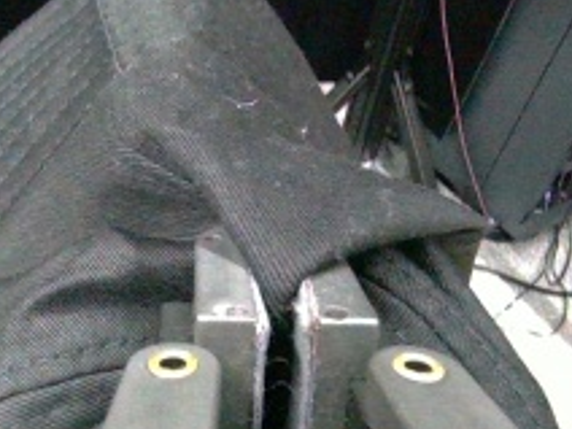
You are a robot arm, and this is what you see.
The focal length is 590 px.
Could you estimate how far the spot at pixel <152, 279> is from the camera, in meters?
0.095 meters

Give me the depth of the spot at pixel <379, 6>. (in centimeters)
138.1 centimeters

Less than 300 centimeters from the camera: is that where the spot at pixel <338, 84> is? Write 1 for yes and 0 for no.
1

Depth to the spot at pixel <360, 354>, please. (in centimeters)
7.9 centimeters

